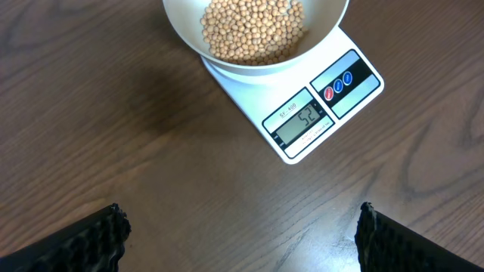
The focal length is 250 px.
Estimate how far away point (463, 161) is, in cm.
29.3
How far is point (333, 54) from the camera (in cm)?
29.1
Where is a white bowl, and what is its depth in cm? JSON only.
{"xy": [325, 15], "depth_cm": 24.0}
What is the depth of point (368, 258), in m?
0.090
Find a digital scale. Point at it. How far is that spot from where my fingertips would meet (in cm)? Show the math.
Where the fingertips would meet: at (241, 222), depth: about 9.5 cm
Digital scale: at (298, 102), depth: about 28.6 cm
Ahead = object depth - fingertip depth = 28.6 - 9.5 = 19.1 cm
Right of the fingertips: about 6.4 cm
Down from the fingertips: about -7.3 cm
Straight-line distance = sqrt(ahead^2 + right^2 + down^2) = sqrt(19.1^2 + 6.4^2 + (-7.3)^2) = 21.4 cm
